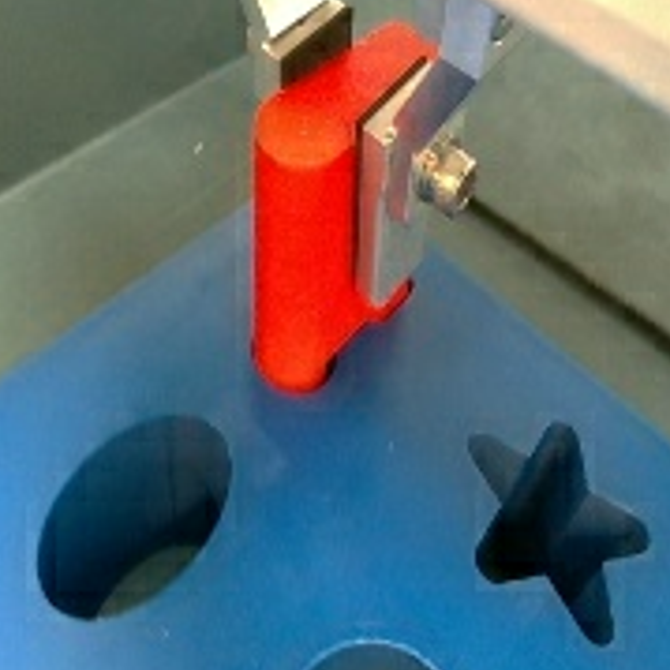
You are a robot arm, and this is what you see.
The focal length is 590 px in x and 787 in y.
From where this photo was taken, how far away is the surface at (140, 660)? No need to be exact. -> 11 centimeters
From where the camera stands, is the surface at (597, 114) or the surface at (316, 331) closer? -> the surface at (316, 331)
From where the camera sits, does the surface at (260, 499) lie nearer than the surface at (61, 189)? (yes/no) -> yes
Please determine how far apart the surface at (316, 331) and the surface at (597, 114) are. No need to be exact. -> 19 centimeters
camera to the surface at (211, 207) distance pls
No need to be exact. -> 26 centimeters
Need depth of the surface at (129, 436) from the camera. No need to be exact. -> 14 centimeters
What is the true 3D distance from the surface at (140, 660) to the surface at (260, 499)? No need to be exact. -> 4 centimeters
